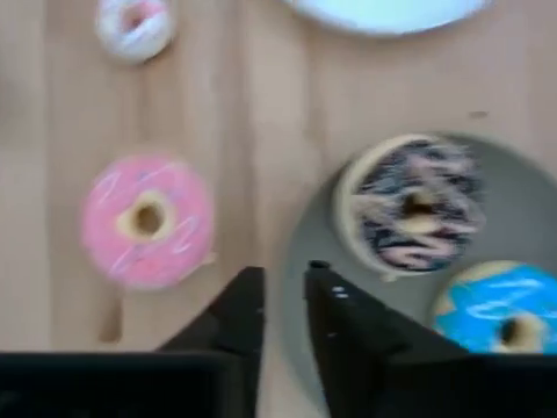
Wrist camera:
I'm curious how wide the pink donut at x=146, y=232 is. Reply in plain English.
Something like 0.076 m.
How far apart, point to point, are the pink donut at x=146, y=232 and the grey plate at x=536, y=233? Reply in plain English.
~0.244 m
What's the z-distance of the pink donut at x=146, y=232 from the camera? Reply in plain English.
It's roughly 0.235 m from the lens.
